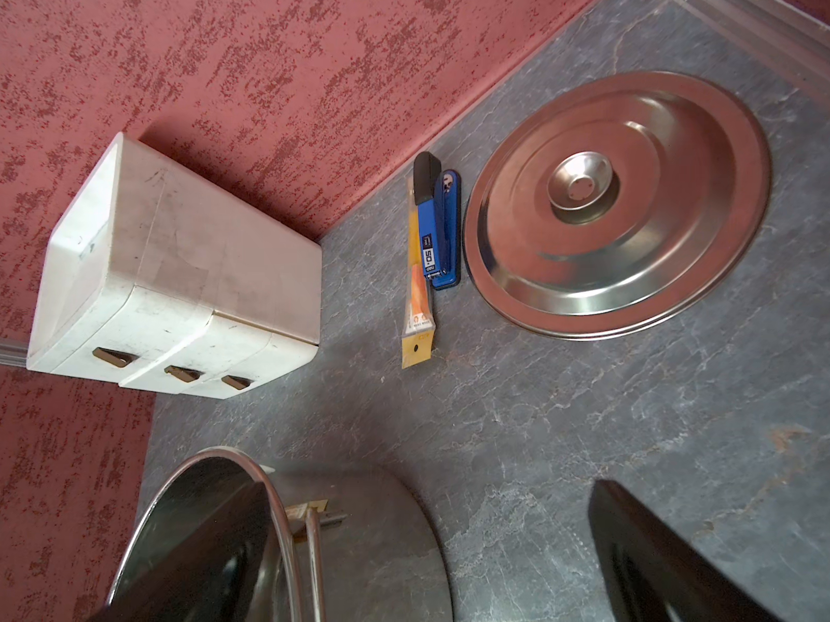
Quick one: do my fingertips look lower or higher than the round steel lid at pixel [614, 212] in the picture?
lower
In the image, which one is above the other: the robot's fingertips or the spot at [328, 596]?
the robot's fingertips
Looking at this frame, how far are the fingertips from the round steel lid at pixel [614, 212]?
30 centimetres
